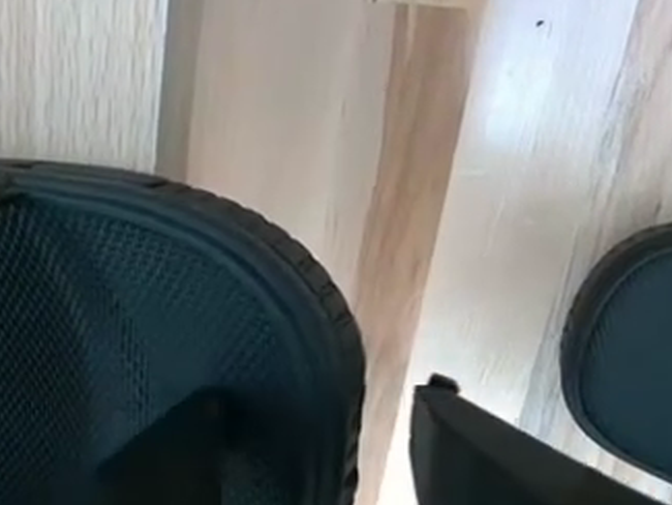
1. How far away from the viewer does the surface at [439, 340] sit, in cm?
26.0 centimetres
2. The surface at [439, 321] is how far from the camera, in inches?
10.2 inches
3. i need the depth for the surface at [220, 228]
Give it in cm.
9.9 centimetres
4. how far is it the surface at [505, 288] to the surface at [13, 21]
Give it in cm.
18.3 centimetres
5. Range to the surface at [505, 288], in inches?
9.8 inches
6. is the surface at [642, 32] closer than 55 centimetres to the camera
yes
